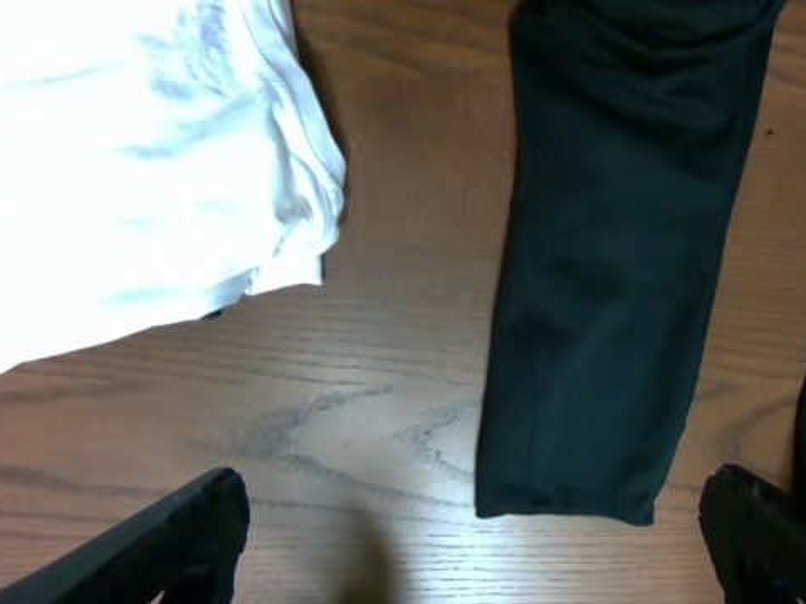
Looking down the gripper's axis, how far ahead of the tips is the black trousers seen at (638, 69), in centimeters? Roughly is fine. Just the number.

27

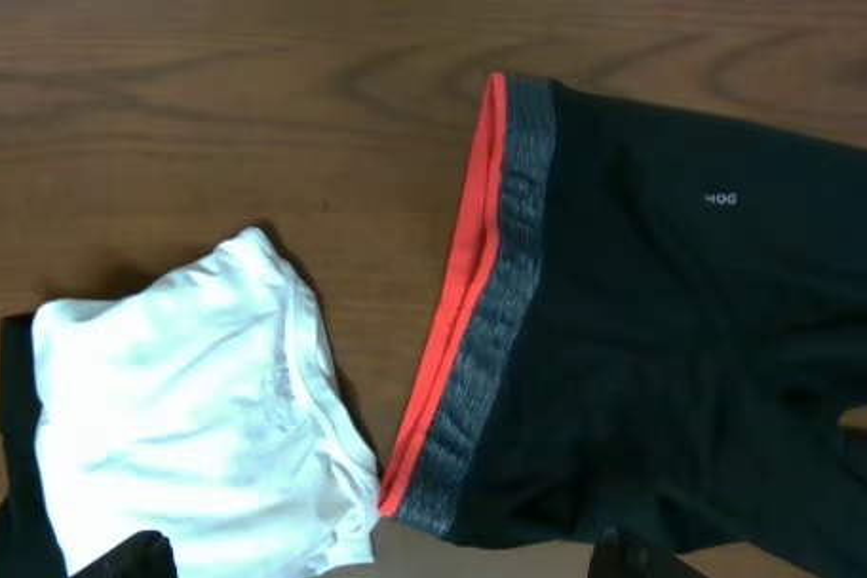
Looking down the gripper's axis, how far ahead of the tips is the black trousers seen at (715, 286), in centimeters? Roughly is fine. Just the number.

35

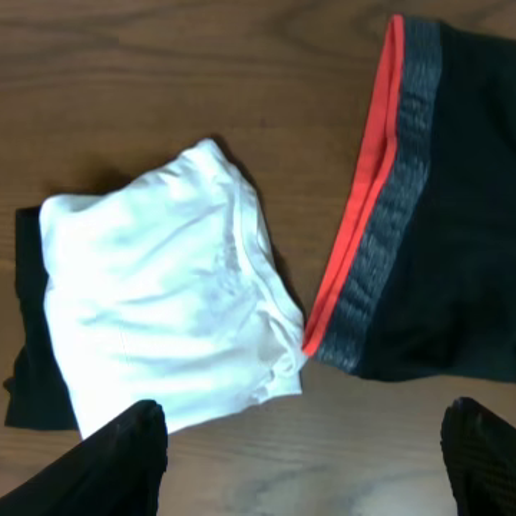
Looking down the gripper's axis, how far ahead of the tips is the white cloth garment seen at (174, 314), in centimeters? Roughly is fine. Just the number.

25

